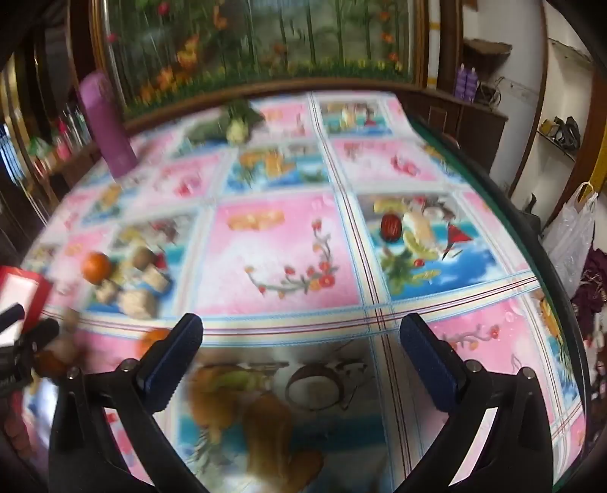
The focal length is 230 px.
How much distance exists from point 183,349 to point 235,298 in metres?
0.08

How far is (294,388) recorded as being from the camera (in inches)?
4.73

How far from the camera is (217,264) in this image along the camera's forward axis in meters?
0.19

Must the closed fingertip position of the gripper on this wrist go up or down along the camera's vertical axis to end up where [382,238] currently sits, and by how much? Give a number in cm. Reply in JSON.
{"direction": "up", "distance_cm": 4.7}

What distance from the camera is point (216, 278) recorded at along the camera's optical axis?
178mm

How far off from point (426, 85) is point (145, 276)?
1.47 metres

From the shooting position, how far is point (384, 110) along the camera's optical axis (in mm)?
394

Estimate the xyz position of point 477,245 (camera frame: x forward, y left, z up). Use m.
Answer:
(0.180, -0.171, 0.005)

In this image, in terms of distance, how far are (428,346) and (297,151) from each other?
0.31 meters

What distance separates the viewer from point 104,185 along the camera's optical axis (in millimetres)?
348

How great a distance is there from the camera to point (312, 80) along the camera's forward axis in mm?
962

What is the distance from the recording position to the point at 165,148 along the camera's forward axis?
0.40 meters

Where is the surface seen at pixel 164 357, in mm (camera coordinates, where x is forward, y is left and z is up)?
(68, 50, -39)

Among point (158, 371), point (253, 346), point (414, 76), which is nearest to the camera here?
point (158, 371)

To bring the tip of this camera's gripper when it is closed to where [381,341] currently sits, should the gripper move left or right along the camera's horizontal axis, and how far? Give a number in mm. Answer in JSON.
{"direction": "right", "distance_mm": 51}

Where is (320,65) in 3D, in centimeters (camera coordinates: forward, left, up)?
(93.6, -10.1, 96.8)

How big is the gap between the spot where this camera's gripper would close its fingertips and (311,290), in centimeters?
3.8

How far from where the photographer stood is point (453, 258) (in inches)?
6.82

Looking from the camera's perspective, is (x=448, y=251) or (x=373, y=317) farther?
(x=448, y=251)

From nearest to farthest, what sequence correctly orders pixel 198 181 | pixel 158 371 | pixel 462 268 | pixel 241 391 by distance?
1. pixel 158 371
2. pixel 241 391
3. pixel 462 268
4. pixel 198 181

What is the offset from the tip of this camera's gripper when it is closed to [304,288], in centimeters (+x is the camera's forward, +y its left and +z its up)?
(3.8, -0.1, 0.9)

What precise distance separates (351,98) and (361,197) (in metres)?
0.32

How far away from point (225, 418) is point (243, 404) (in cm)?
1.5

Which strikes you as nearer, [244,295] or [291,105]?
[244,295]

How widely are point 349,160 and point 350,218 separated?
119 millimetres

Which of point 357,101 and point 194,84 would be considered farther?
point 194,84

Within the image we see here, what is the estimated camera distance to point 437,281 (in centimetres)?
16.0
